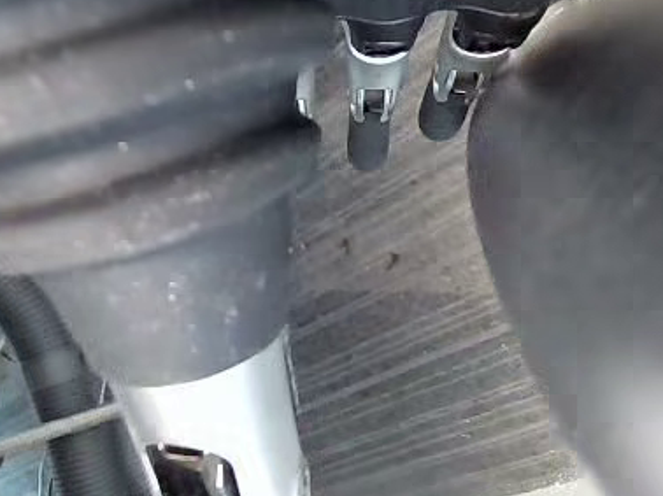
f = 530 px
Estimate the camera's range to the spot at (234, 456). In centimeters, please. Answer in JSON.

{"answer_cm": 6.3}

Estimate the camera's range to the spot at (600, 4). In centimeters, please. Answer in JSON.

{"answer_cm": 9.2}

Estimate the camera's range to the spot at (327, 214). In centimeters, please. Answer in JSON.

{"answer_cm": 67.3}

Estimate the camera's range to the spot at (309, 232). In centimeters, please. Answer in JSON.

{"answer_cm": 68.6}

Estimate the camera's range to the spot at (279, 141). In centimeters, please. Answer in JSON.

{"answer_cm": 4.9}

